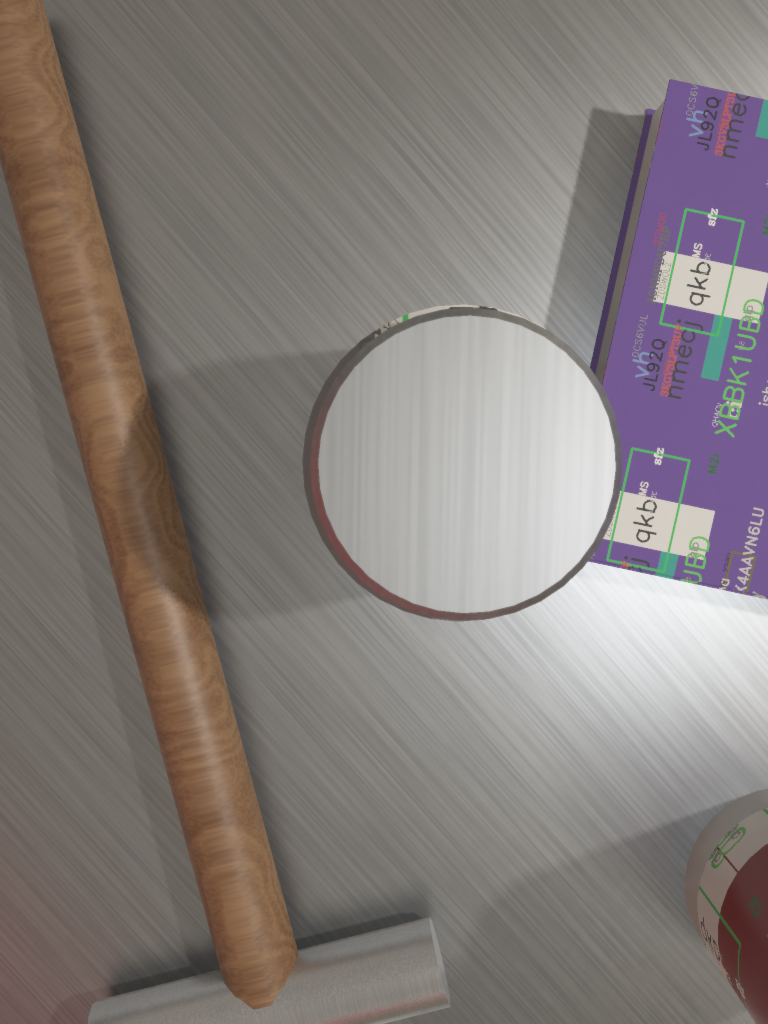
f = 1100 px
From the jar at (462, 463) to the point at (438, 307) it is 1.6 inches.
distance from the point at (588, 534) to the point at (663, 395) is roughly 3.7 inches
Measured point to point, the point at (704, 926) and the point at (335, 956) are 4.5 inches apart.
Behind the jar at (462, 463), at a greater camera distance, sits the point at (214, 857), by 3.6 inches.
